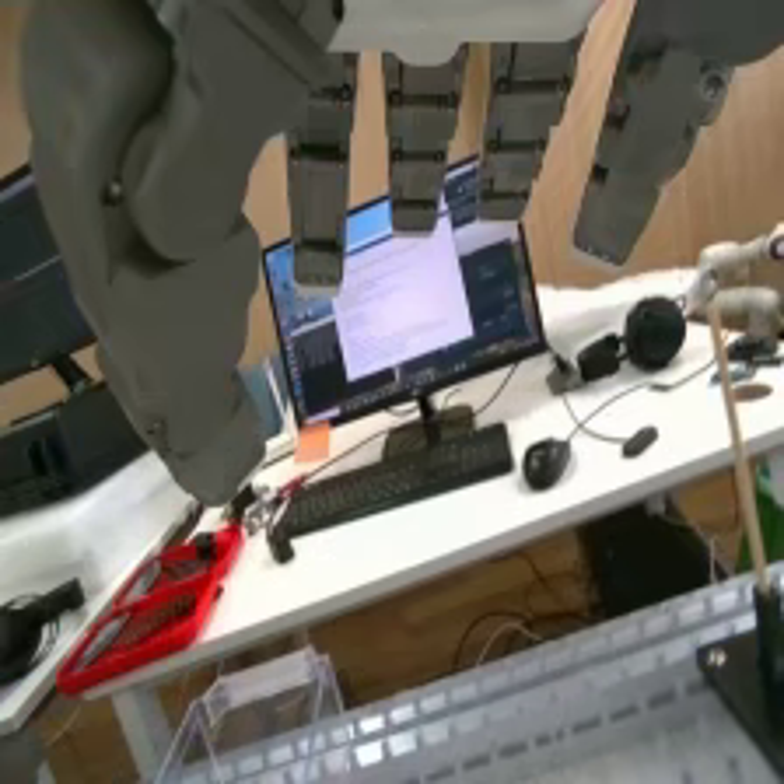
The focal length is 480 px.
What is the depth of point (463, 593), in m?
1.890
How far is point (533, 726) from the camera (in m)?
0.319
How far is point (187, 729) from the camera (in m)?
0.324
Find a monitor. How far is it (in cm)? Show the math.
Location: (411, 316)
Endpoints: (282, 342), (524, 249)
Size in the image = sqrt((524 - 282)^2 + (342 - 249)^2) = 259 px
Physical size: about 52.6 cm
Depth = focal length * physical size / size in the image = 480 * 52.6 / 259 = 97.5 cm
